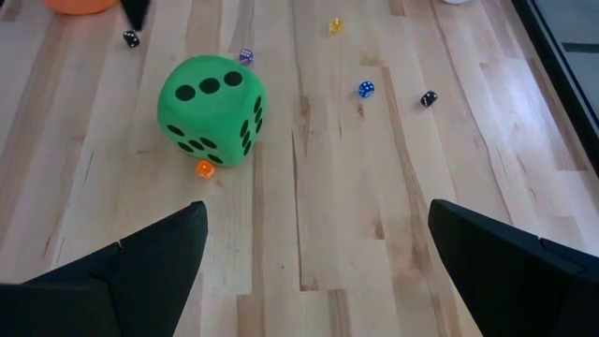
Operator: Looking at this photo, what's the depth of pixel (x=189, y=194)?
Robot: 30.5 cm
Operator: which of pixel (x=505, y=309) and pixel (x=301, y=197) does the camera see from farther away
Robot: Pixel (x=301, y=197)
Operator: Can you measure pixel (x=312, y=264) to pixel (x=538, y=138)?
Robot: 32.1 cm
